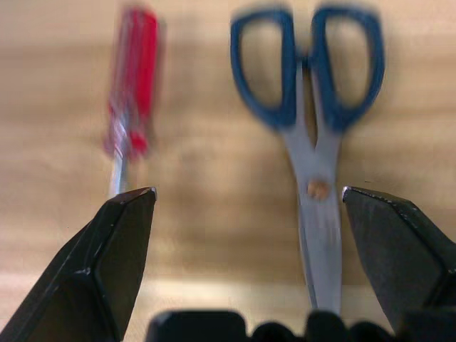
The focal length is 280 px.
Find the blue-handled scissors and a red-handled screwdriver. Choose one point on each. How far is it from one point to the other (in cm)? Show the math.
Blue-handled scissors: pixel (314, 163), depth: about 13.2 cm
Red-handled screwdriver: pixel (132, 88), depth: about 14.6 cm
Offset across the image: about 9.9 cm
Depth offset = 14.6 - 13.2 = 1.4 cm
Straight-line distance = sqrt(offset across the image^2 + depth offset^2) = sqrt(9.9^2 + 1.4^2) = 10.0 cm
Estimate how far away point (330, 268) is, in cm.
12.0
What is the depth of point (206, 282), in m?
0.13
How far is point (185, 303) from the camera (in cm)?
13.0
